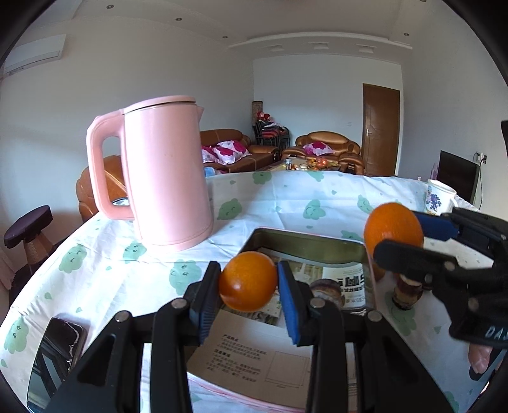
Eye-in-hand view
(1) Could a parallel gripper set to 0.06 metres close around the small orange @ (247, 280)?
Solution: Yes.
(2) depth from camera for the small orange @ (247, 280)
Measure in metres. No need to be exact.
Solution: Roughly 0.10 metres from the viewpoint.
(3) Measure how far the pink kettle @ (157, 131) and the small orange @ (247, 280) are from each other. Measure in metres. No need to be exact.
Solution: Roughly 0.22 metres in a straight line.
